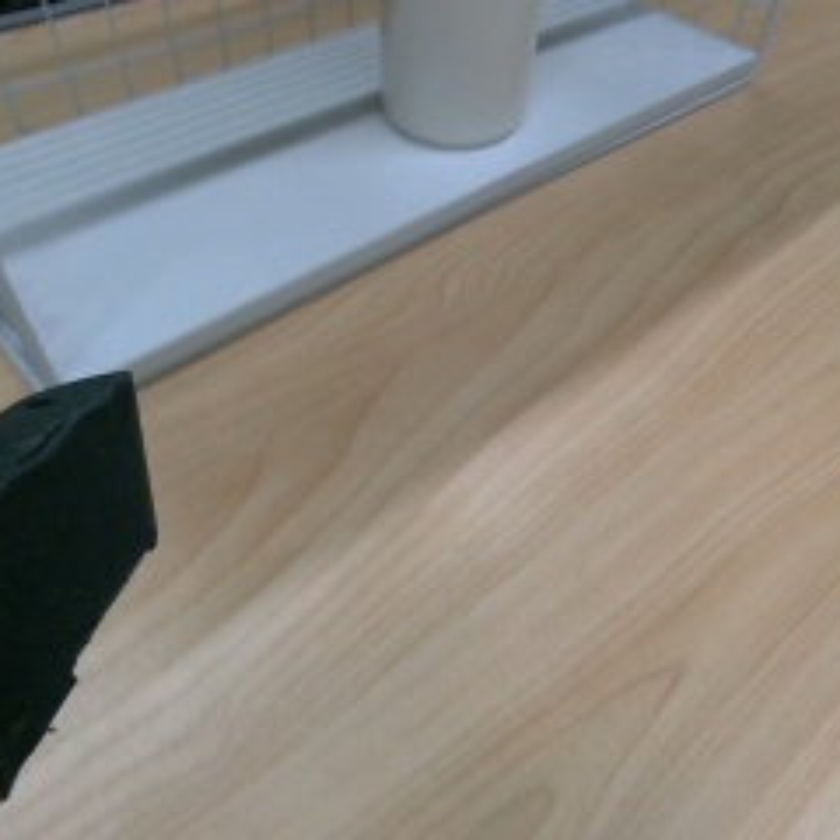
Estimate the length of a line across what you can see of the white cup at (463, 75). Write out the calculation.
True size ≈ 6.2 cm
Opposite edges: (383, 75), (530, 75)
Apparent size = 530 − 383 = 147 px
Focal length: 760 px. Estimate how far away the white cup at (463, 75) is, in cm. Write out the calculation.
Distance = focal length × true size ÷ apparent size = 760 × 6.2 ÷ 147 = 32.1 cm
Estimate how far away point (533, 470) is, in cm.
24.5
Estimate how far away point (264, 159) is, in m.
0.32
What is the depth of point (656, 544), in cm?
23.0
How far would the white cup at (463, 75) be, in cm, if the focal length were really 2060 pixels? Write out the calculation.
Distance = focal length × true size ÷ apparent size = 2060 × 6.2 ÷ 147 = 86.9 cm
